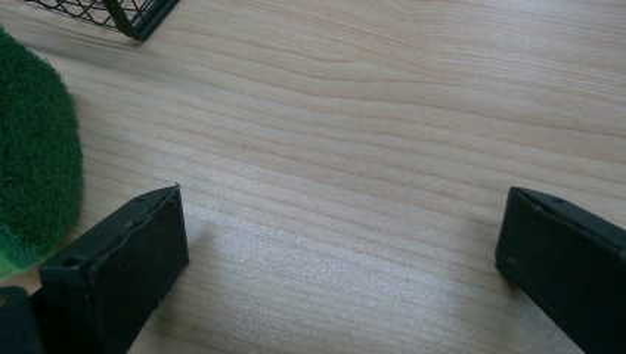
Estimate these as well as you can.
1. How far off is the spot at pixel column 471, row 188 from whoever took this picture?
4.1 in.
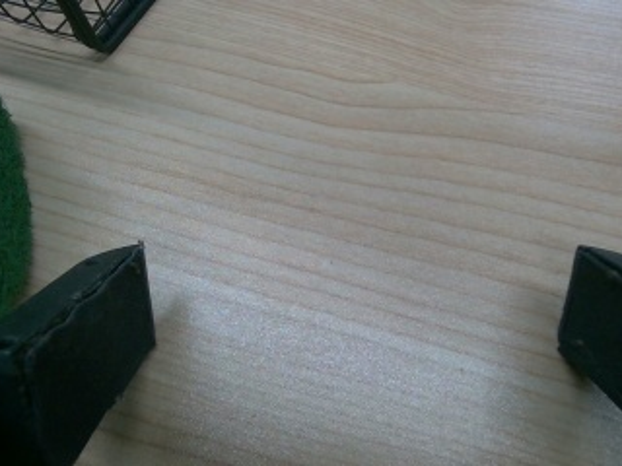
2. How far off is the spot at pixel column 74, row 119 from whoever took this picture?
5.0 in.
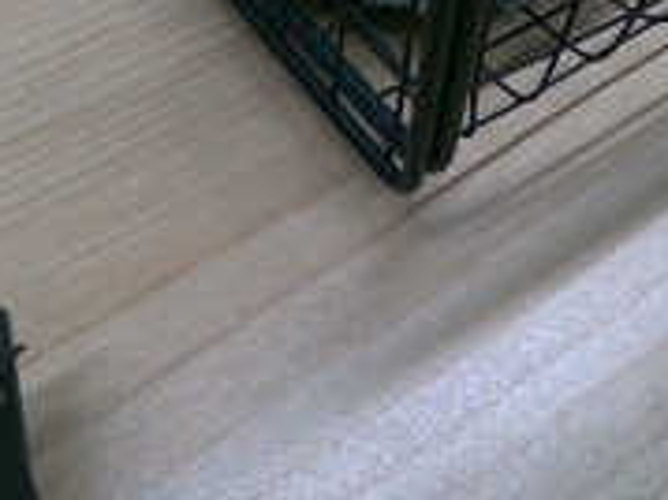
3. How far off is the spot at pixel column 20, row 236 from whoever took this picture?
4.5 in.
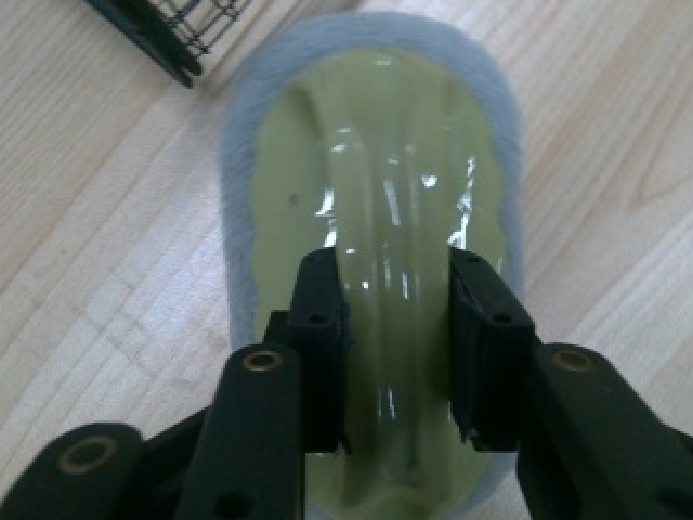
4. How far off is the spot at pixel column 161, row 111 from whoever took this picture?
5.6 in.
